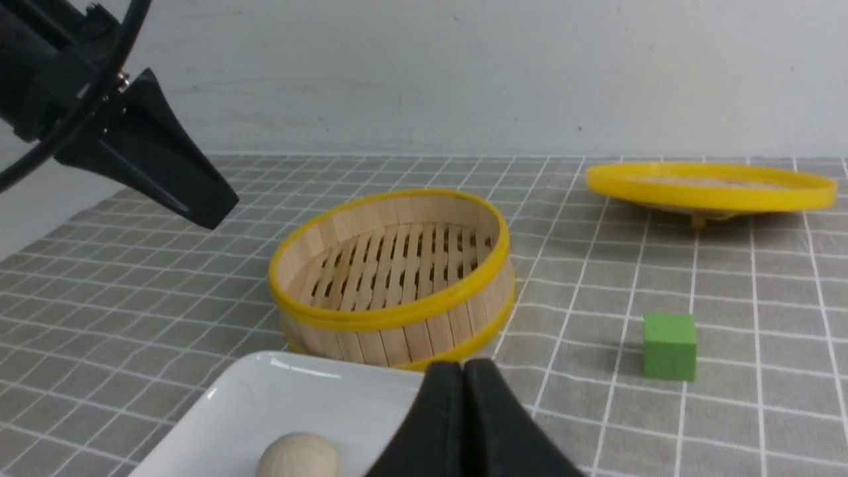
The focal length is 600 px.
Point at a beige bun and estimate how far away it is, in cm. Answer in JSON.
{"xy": [297, 455], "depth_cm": 37.1}
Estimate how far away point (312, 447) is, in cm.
38.0
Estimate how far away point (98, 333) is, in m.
0.596
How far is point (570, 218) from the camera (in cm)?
67.3
